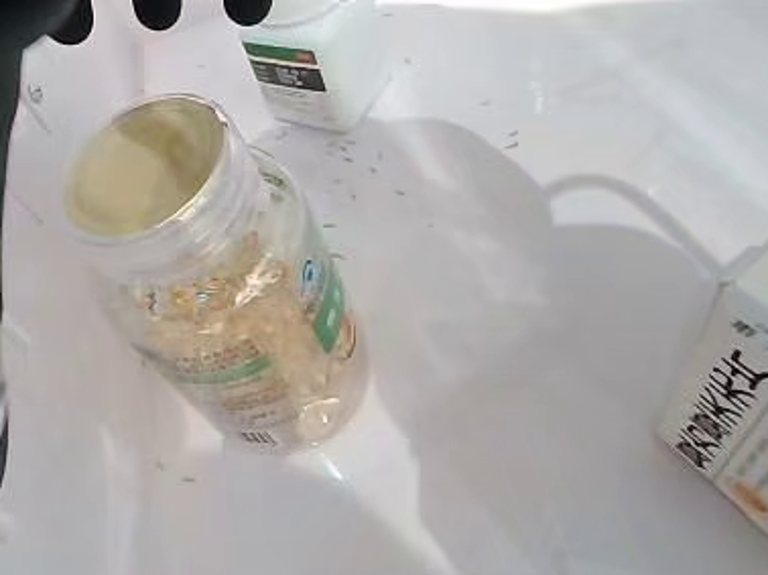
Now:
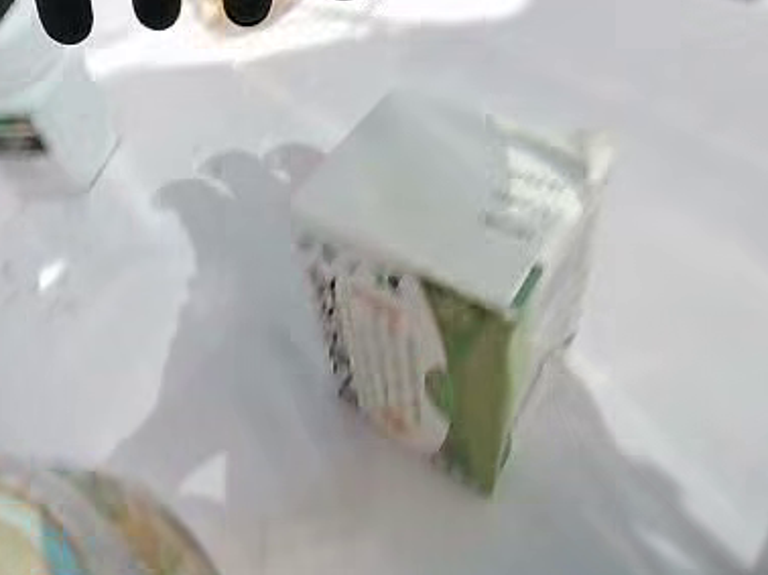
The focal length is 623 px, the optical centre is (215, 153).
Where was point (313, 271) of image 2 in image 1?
[727, 355]
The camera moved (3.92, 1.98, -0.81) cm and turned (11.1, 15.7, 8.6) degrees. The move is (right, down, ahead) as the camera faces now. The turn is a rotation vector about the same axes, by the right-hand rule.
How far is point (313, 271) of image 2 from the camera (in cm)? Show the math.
Match in image 1: (727, 355)
Lens distortion: small
Without the rotation = (727, 355) rotated by (-11.1, -15.7, -8.6) degrees = (540, 389)
Shift in x = 540 − 313 = 227 px
Pixels from centre = 540 − 215 = 325 px
Depth = (focal length × move right − pixels from centre × move ahead) / shift = (623 × 3.92 − 325 × (-0.81)) / 227 = (2442.16 − (-263.25)) / 227 = 2705.41 / 227 = 11.9 cm
